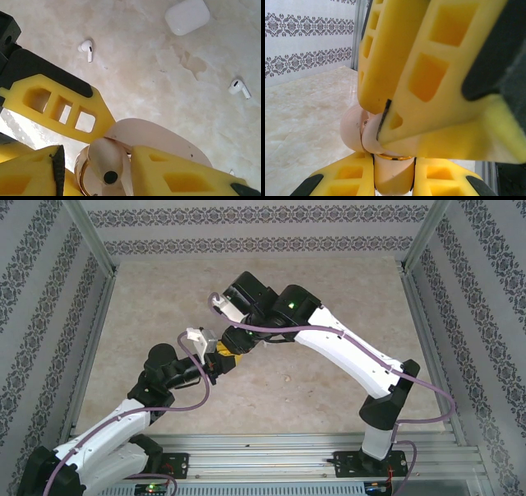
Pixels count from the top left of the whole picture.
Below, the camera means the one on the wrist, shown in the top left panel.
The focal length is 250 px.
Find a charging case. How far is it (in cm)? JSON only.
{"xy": [187, 15], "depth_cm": 35.3}
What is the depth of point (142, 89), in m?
0.37
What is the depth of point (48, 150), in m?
0.08
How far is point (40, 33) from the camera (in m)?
0.40
